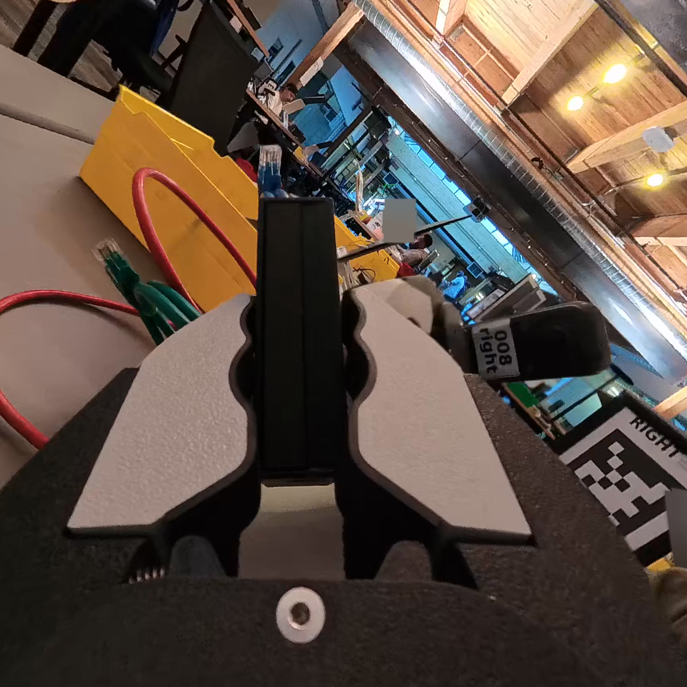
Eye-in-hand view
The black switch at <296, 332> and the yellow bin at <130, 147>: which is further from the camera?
the yellow bin

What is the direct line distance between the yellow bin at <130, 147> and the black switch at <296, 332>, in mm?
382 mm

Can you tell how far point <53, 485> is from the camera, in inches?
2.5 in

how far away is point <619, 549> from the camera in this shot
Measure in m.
0.067 m

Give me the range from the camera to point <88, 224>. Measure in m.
0.358 m

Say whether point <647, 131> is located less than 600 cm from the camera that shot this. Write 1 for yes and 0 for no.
1

